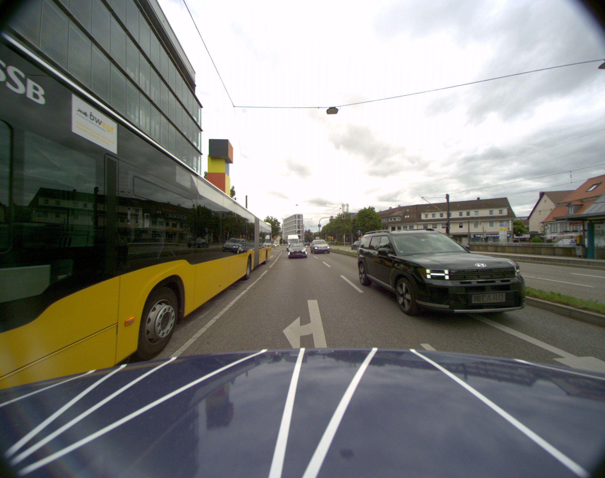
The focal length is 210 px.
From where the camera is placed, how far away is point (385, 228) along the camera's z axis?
66.2 meters

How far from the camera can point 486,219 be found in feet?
168

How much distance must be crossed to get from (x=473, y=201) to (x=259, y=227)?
220 ft

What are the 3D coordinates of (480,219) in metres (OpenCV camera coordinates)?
(43.49, -4.62, 51.99)

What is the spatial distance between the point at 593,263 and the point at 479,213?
4770cm

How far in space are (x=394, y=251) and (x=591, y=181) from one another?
173 feet

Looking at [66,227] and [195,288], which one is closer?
[66,227]

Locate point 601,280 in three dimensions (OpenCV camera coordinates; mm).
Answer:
(12053, 1667, 8501)

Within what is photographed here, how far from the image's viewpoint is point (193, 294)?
153 inches

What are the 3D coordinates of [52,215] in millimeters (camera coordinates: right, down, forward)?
(-2010, -192, 1741)

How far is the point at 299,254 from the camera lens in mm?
18943

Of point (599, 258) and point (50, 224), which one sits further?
point (599, 258)

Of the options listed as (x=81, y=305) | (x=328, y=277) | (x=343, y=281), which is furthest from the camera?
(x=328, y=277)

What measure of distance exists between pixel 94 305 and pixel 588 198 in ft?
173

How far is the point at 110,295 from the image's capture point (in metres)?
2.10

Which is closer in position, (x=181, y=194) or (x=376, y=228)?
(x=181, y=194)

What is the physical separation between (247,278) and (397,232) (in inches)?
2433

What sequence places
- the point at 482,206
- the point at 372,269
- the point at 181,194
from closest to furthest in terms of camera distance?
1. the point at 181,194
2. the point at 372,269
3. the point at 482,206

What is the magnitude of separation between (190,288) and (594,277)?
15.7 metres

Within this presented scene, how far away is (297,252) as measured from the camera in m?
19.0

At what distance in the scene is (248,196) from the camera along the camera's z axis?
43949mm

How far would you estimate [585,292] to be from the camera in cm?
627

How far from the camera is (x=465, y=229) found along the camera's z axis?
2124 inches
